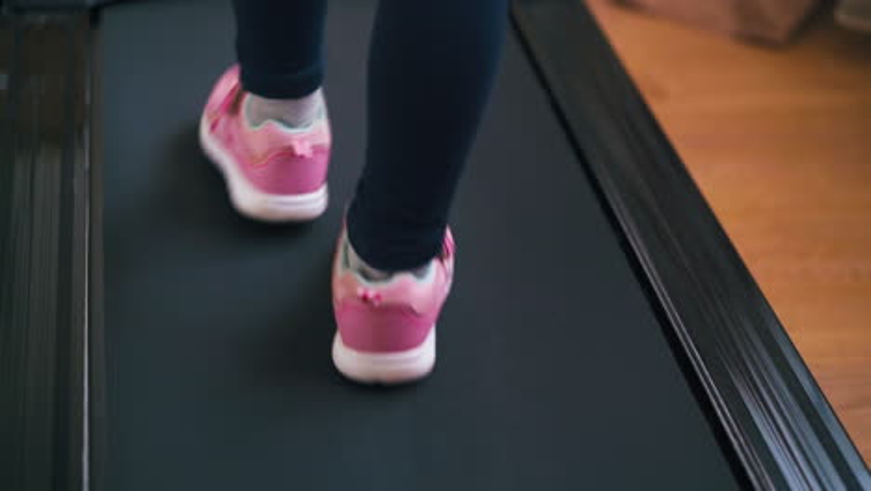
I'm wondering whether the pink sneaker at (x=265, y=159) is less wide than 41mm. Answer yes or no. no
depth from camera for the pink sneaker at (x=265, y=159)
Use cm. 100.7cm
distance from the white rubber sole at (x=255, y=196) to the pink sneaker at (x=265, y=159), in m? 0.035m
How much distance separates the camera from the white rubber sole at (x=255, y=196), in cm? 102.8cm
